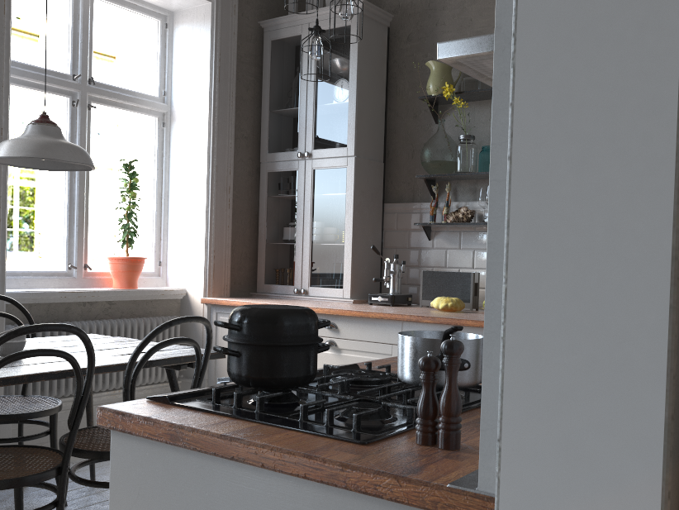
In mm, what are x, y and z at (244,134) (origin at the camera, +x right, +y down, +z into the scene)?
(-650, -828, 5064)

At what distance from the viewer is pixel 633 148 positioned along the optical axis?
2.37 feet

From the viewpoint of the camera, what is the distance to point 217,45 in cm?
481

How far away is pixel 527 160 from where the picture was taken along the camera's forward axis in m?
0.79

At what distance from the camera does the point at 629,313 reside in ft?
2.36

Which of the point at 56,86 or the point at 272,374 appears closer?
the point at 272,374

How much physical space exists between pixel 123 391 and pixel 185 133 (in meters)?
2.80

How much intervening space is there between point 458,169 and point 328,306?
44.8 inches

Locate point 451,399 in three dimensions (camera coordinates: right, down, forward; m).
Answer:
(0.16, 0.21, 1.05)

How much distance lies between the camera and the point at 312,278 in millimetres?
4822

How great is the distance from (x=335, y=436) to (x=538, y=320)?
0.44 metres

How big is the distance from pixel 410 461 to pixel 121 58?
887 cm

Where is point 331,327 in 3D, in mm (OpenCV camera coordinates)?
(-44, 410, 4112)

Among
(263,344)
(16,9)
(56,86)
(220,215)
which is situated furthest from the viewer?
(16,9)

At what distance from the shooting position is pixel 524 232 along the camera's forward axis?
2.58 feet

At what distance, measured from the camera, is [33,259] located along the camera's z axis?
8092mm

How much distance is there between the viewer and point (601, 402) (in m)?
0.73

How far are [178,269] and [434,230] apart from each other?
172 cm

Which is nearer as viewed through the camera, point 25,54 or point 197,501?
point 197,501

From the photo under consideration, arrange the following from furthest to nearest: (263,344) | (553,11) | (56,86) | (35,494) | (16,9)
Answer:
(16,9)
(56,86)
(35,494)
(263,344)
(553,11)

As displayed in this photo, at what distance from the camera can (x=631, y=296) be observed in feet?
2.36

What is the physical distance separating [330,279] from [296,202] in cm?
58

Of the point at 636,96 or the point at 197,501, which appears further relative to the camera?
the point at 197,501
